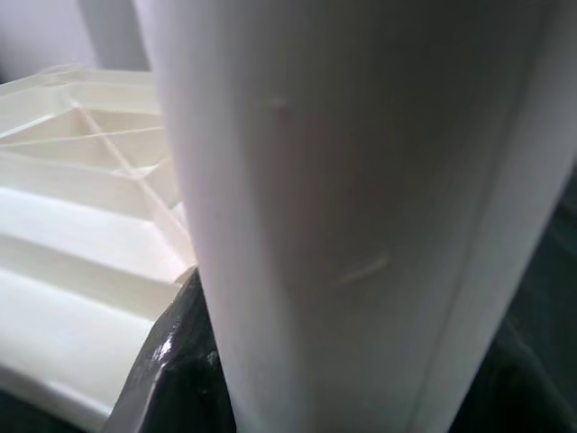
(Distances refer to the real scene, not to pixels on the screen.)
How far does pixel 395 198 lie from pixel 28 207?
10.37 inches

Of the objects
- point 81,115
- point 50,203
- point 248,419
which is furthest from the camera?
point 81,115

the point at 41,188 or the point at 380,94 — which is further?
the point at 41,188

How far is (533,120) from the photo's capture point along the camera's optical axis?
0.048 meters

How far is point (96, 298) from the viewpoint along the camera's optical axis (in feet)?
0.570

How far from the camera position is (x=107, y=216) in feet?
0.752

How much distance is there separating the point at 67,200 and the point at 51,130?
0.150 m

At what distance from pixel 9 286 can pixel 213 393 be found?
0.176 metres

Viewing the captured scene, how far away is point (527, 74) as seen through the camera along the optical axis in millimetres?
43

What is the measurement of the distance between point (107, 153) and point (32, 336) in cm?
17.1

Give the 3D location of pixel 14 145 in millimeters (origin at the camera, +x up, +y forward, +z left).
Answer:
(53, 287, 218)

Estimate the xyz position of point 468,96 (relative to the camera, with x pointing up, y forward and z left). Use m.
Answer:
(0.013, 0.041, -0.020)

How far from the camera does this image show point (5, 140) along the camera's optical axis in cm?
32.1

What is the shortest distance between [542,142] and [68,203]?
261 mm

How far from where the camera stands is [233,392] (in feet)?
0.200

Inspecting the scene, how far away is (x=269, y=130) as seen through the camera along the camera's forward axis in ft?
0.143

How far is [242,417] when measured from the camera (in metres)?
0.062

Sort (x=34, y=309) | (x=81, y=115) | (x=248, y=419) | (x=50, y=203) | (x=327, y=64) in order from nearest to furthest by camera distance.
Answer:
1. (x=327, y=64)
2. (x=248, y=419)
3. (x=34, y=309)
4. (x=50, y=203)
5. (x=81, y=115)

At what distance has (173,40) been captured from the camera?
0.047m

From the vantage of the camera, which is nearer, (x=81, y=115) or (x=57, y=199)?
(x=57, y=199)

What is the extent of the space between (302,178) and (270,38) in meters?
0.016

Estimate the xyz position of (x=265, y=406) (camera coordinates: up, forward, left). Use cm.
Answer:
(-3.1, 5.8, 0.4)

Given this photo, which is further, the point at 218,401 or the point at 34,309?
the point at 34,309
